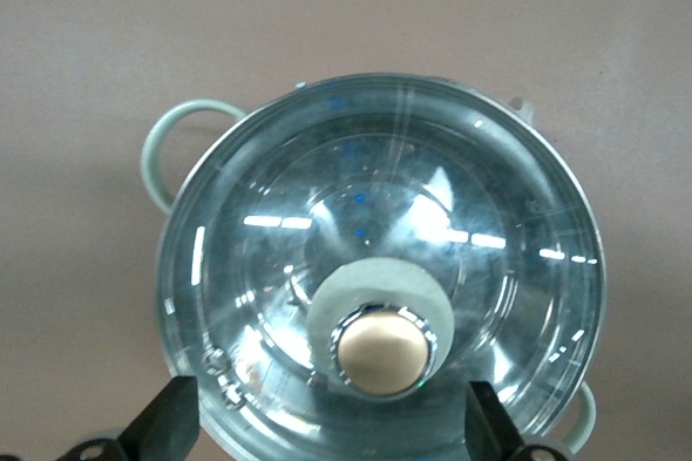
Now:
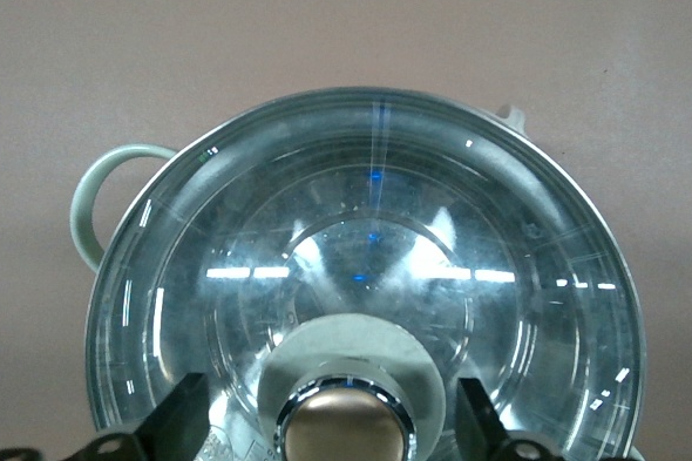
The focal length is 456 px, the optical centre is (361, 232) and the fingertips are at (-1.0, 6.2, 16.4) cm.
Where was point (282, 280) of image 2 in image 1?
[304, 230]
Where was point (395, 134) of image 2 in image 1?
[416, 113]
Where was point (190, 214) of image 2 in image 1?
[240, 173]
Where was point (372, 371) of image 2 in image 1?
[404, 300]
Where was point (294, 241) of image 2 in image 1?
[318, 196]
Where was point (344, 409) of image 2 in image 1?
[383, 326]
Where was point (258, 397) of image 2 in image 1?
[307, 318]
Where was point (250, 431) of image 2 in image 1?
[271, 353]
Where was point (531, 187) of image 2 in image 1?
[531, 168]
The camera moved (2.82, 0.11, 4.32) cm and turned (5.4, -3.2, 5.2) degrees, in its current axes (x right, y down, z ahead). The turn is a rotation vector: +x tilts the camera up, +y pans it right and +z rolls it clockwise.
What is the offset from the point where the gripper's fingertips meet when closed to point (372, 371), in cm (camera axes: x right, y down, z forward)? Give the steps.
Same point in image 1: (404, 300)
Lens distortion: small
Without the rotation = (404, 300) rotated by (-5.4, 3.2, -5.2) degrees = (439, 340)
Parallax in x = 439 - 372 = 67 px
Pixels from centre = 439 - 361 = 78 px
Depth = (focal length * move right - pixels from centre * move ahead) / parallax = (456 * 2.82 - 78 * 4.32) / 67 = (1285.92 - 336.96) / 67 = 948.96 / 67 = 14.2 cm
Right of the camera = (x - centre x) * depth / focal length = (372 - 361) * 14.2 / 456 = 0.3 cm
Down from the camera = (y - centre y) * depth / focal length = (371 - 232) * 14.2 / 456 = 4.3 cm
Offset = (right, down, depth) - fingertips = (0.3, 4.3, 14.2) - (-1.0, 6.2, 16.4) = (1.3, -1.9, -2.2) cm
Would the fingertips close on that exact spot? no
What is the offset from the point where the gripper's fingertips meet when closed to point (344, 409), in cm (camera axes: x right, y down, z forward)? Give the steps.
Same point in image 1: (383, 326)
Lens distortion: small
Without the rotation = (383, 326) rotated by (-5.4, 3.2, -5.2) degrees = (420, 369)
Parallax in x = 420 - 344 = 76 px
Pixels from centre = 420 - 361 = 59 px
Depth = (focal length * move right - pixels from centre * move ahead) / parallax = (456 * 2.82 - 59 * 4.32) / 76 = (1285.92 - 254.88) / 76 = 1031.04 / 76 = 13.6 cm
Right of the camera = (x - centre x) * depth / focal length = (344 - 361) * 13.6 / 456 = -0.5 cm
Down from the camera = (y - centre y) * depth / focal length = (409 - 232) * 13.6 / 456 = 5.3 cm
Offset = (right, down, depth) - fingertips = (-0.5, 5.3, 13.6) - (-1.0, 6.2, 16.4) = (0.5, -0.9, -2.8) cm
Would the fingertips close on that exact spot? maybe
